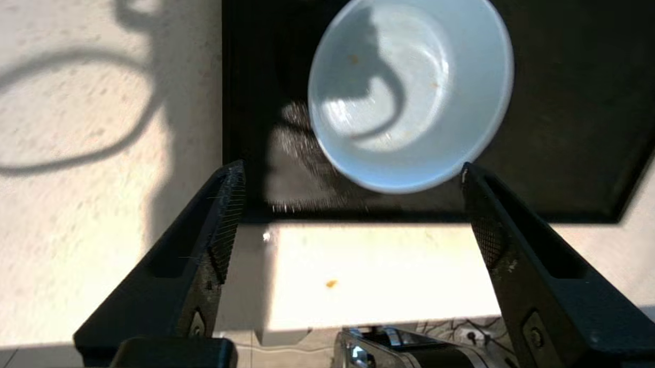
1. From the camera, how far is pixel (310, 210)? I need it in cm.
27.1 centimeters.
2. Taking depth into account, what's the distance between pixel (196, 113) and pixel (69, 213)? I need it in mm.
116 millimeters.
